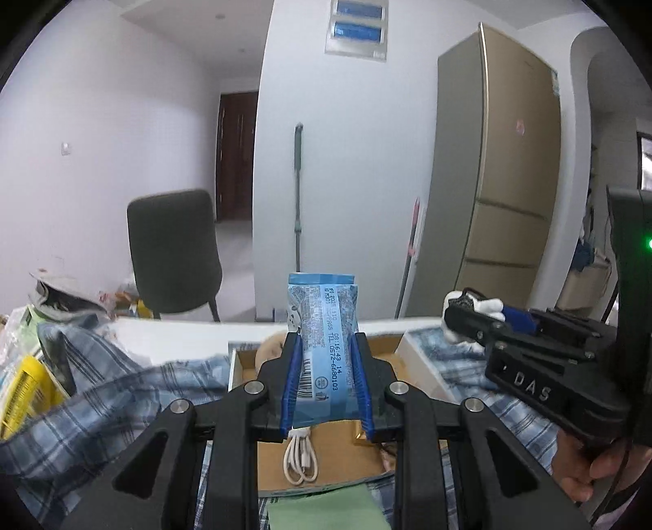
Q: Looking at this photo, what's the depth of the blue tissue pack?
A: 5.1 in
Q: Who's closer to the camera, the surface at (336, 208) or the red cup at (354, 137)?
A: not visible
Q: Does the camera see the open cardboard box at (338, 457) at a greater distance than the surface at (496, 331)?
A: yes
Q: At which pixel can you see a fridge, and how far away, in inches?
A: (497, 184), 30.1 in
Q: Say which is more distant from the camera: the surface at (474, 235) or the surface at (478, 378).
A: the surface at (474, 235)
